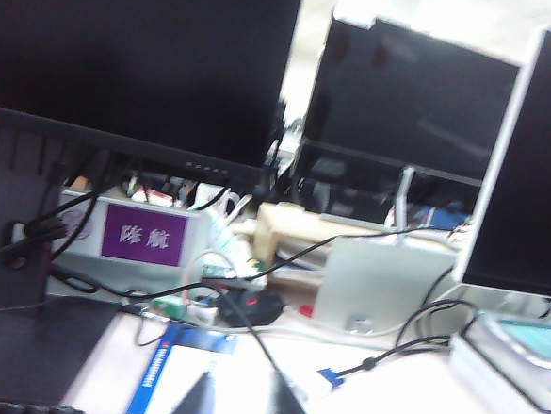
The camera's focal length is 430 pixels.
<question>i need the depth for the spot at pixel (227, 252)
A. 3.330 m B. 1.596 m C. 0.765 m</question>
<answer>C</answer>
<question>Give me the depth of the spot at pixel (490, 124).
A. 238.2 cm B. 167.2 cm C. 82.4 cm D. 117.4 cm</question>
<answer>C</answer>
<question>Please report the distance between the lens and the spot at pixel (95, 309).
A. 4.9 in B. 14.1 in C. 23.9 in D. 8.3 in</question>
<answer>C</answer>
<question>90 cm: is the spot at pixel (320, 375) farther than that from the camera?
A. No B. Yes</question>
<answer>A</answer>
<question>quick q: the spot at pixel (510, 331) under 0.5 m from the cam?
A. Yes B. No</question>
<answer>B</answer>
